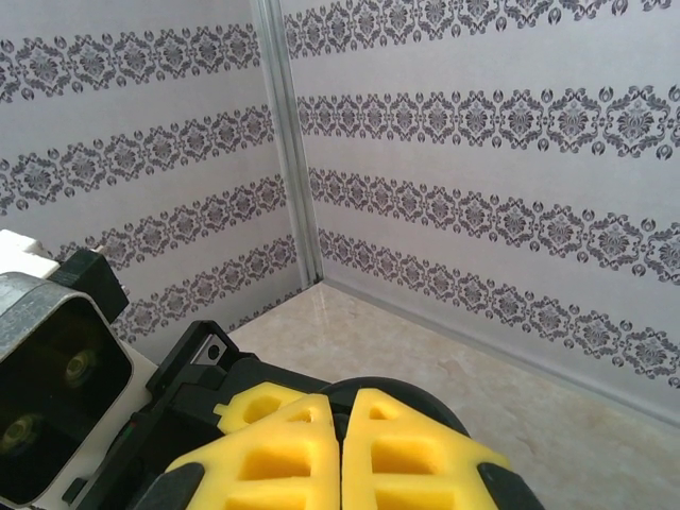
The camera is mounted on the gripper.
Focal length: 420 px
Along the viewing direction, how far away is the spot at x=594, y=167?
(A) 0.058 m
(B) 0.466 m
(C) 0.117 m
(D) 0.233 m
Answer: B
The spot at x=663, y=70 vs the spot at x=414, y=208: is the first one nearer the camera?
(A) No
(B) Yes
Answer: B
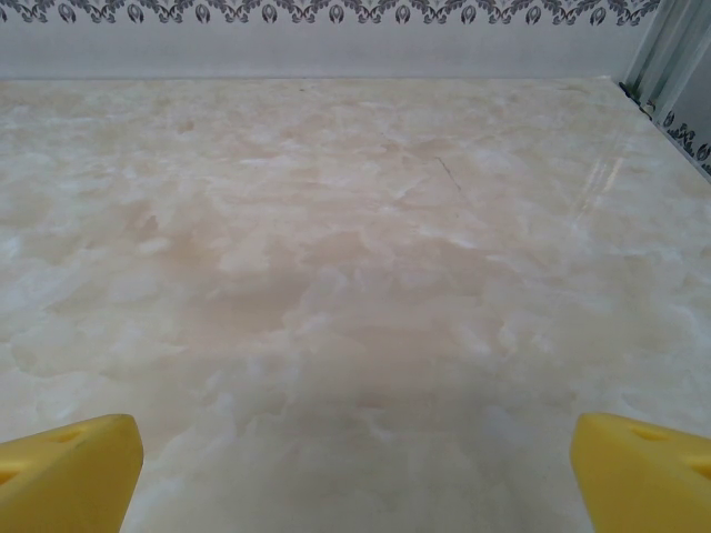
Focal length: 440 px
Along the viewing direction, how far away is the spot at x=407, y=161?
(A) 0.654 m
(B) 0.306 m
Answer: B
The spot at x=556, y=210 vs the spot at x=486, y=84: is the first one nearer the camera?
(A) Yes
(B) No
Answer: A
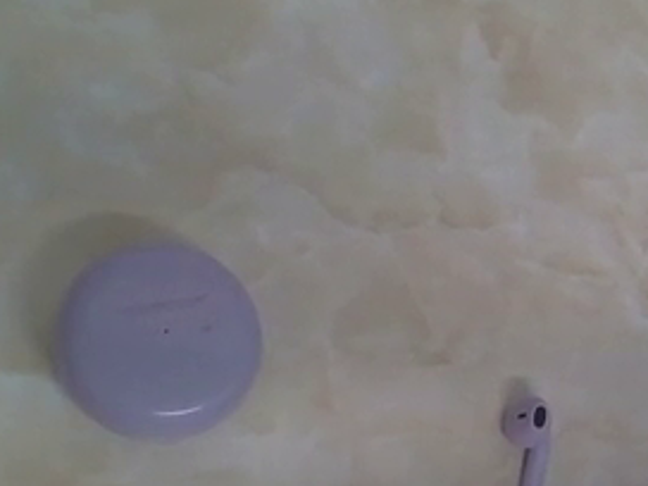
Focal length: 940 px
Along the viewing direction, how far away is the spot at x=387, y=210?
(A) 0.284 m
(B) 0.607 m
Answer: A
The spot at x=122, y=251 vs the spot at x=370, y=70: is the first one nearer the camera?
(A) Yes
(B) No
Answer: A
